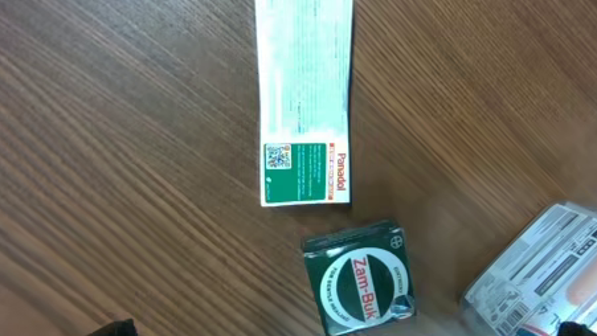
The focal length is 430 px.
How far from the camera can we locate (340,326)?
0.861 ft

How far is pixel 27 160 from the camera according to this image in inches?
10.22

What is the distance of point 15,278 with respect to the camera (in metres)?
0.271

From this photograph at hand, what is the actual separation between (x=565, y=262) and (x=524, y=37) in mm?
143

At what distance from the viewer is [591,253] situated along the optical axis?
0.229 metres

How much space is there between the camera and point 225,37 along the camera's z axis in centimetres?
25.4

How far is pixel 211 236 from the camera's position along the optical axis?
0.897 feet

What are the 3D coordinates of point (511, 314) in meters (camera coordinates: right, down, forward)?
(0.127, 0.087, 0.239)

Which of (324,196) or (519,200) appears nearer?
(324,196)

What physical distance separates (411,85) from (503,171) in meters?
0.088

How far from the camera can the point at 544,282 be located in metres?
0.234

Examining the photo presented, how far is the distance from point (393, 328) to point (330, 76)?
181mm

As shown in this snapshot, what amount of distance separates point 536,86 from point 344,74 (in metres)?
0.136

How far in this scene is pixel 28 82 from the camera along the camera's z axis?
253 millimetres

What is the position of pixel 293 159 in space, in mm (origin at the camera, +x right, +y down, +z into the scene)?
(-2, -4, 238)

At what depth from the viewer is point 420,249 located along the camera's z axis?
0.283m

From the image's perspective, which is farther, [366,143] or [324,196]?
[366,143]

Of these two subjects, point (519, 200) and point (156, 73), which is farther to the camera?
point (519, 200)

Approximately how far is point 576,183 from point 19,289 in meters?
0.369

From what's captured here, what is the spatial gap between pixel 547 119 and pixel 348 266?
0.166 metres

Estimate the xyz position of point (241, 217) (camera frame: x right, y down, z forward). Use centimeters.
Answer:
(-3.4, 3.1, 27.2)
